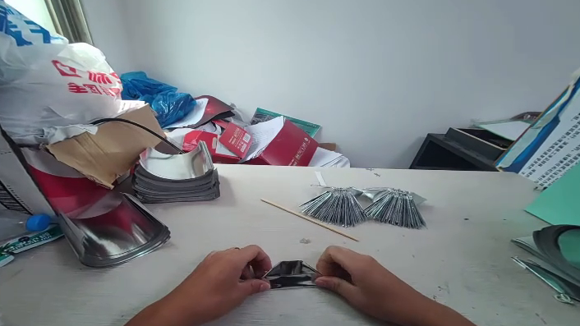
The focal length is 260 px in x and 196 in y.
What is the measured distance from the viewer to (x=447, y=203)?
565 mm

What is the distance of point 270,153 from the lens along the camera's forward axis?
3.276 feet

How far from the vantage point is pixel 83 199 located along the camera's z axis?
1.330ft

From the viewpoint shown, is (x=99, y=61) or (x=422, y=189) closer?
(x=99, y=61)

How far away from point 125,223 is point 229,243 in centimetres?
16.5

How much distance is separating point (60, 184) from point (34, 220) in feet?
0.247

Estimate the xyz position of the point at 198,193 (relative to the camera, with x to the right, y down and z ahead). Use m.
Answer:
(-0.172, 0.077, 0.470)

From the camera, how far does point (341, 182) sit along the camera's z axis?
0.601 m

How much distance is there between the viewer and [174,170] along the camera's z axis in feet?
1.381

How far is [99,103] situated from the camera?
391 mm

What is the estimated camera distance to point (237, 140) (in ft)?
3.140

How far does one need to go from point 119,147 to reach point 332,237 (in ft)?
1.353

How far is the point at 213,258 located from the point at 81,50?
0.509 meters

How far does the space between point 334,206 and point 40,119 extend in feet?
1.577

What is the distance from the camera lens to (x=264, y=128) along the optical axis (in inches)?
44.99

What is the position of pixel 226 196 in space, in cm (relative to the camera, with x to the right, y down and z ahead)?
(-12.8, 9.0, 50.8)

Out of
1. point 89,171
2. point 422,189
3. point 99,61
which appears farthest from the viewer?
point 422,189

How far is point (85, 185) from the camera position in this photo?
412mm

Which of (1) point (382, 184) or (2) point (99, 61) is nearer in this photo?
(2) point (99, 61)

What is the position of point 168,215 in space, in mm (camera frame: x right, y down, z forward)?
(-215, 123, 433)

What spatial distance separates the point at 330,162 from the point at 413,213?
69.9 centimetres

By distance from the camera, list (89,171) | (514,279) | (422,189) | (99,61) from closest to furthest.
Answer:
(89,171) < (514,279) < (99,61) < (422,189)
